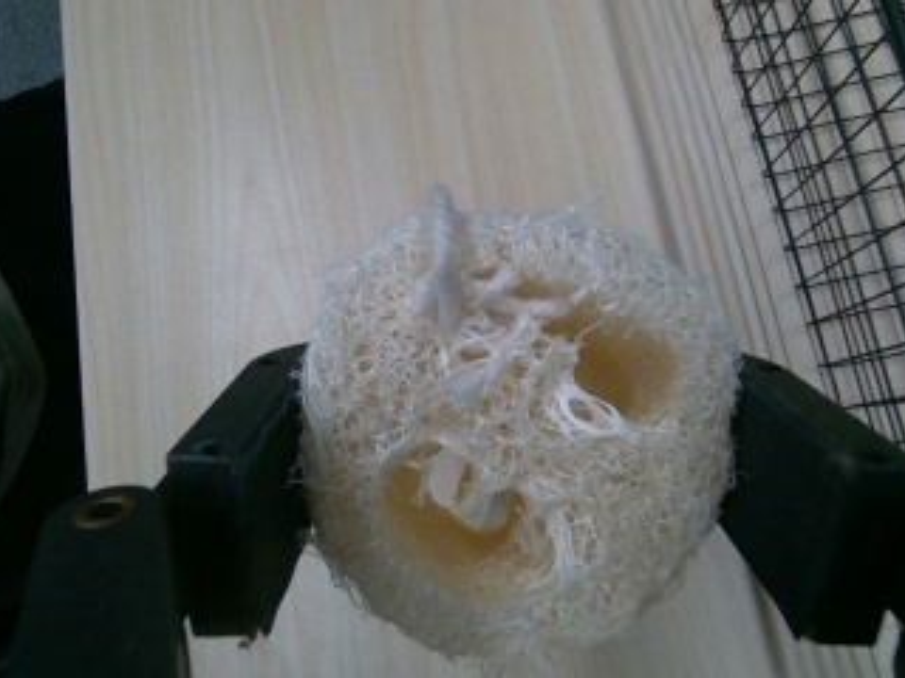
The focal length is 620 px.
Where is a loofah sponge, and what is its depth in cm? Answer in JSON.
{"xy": [518, 377], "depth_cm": 7.7}
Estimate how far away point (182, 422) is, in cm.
20.9
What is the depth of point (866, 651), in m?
0.177
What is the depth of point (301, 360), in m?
0.092
